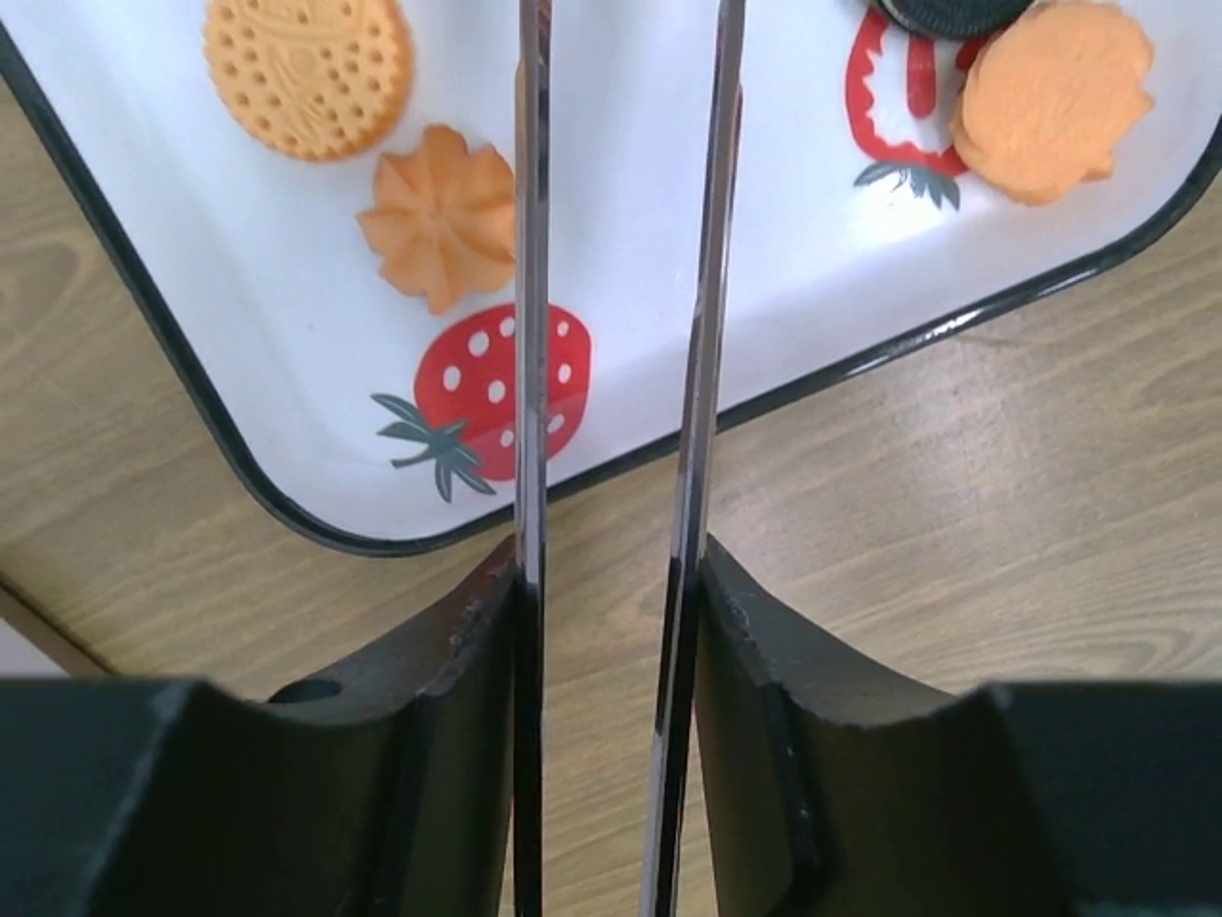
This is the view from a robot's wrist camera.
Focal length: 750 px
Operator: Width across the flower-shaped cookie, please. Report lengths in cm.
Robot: ~4.0 cm
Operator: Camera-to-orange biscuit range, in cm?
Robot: ~17.6 cm
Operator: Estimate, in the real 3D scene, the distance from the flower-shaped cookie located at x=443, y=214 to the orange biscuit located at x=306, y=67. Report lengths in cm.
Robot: ~4.6 cm
